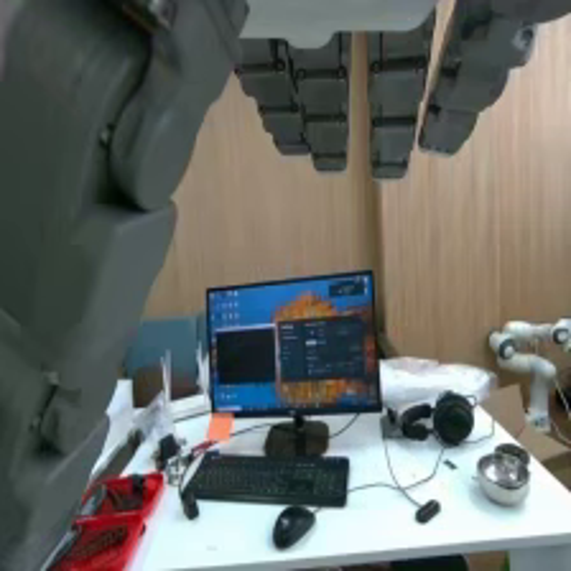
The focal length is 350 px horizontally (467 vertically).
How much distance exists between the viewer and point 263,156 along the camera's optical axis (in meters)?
2.735

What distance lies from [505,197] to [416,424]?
2.034 m

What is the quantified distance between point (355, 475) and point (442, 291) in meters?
1.882

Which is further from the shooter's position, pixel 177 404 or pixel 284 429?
pixel 177 404

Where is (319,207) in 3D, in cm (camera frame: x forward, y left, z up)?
(273.8, -23.9, 45.0)

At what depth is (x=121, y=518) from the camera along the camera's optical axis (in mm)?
853

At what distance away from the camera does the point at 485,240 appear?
252.0 centimetres

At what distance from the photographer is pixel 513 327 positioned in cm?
235.9

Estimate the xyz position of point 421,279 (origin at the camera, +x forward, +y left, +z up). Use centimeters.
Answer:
(252.6, -96.0, 2.7)

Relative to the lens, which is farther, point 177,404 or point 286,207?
point 286,207

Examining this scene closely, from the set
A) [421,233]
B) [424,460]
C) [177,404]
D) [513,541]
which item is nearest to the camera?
[513,541]

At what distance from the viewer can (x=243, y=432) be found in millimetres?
1210

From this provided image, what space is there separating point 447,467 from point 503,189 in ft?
6.987

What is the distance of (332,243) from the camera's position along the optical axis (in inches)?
108.34

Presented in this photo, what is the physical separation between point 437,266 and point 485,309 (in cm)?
44.4

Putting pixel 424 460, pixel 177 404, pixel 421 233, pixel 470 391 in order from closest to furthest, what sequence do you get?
pixel 424 460, pixel 470 391, pixel 177 404, pixel 421 233

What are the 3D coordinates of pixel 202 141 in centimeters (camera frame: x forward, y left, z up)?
(275.5, 68.5, 85.0)

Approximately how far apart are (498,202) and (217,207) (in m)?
2.095

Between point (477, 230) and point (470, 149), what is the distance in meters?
0.443

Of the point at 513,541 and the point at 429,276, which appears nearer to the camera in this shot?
the point at 513,541

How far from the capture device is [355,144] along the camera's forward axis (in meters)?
2.699

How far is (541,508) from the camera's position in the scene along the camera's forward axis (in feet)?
2.501

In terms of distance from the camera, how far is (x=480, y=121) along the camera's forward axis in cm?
246.9
